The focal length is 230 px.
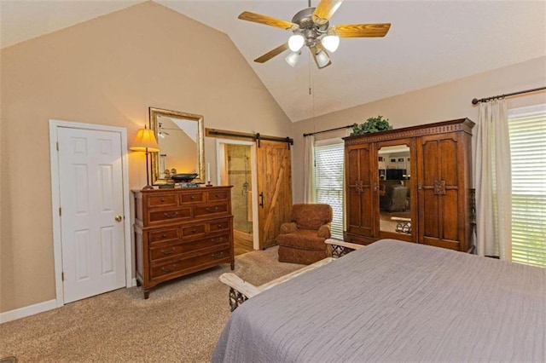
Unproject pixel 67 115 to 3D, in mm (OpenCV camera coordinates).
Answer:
(-2472, -797, 2814)

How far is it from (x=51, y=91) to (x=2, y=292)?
2235mm

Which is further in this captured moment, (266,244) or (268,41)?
(266,244)

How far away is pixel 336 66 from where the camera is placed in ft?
12.6

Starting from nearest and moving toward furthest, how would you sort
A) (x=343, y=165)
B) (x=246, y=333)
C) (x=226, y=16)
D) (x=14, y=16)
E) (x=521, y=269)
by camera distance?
(x=246, y=333), (x=521, y=269), (x=14, y=16), (x=226, y=16), (x=343, y=165)

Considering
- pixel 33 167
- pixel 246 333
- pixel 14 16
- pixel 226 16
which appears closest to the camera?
pixel 246 333

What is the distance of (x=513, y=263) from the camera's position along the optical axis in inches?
62.8

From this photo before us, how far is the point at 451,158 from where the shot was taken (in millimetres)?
2822

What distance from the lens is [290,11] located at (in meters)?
3.32

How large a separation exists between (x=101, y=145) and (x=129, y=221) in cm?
109

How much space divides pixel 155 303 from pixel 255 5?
167 inches

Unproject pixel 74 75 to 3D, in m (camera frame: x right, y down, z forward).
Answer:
(-2.43, -1.30, 2.86)

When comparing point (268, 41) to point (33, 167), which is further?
point (268, 41)

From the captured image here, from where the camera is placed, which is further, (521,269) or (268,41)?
(268,41)

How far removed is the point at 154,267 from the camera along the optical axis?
117 inches

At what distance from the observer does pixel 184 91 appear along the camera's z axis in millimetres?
3791

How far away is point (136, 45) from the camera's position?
10.9ft

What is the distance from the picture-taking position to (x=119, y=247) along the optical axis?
3.21 metres

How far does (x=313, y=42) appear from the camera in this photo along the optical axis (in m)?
2.10

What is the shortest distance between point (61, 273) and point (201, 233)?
1633 mm

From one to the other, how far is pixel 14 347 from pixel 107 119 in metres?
2.51

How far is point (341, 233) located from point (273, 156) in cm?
213

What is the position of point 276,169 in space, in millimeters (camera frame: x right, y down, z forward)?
(85, -274, 5176)
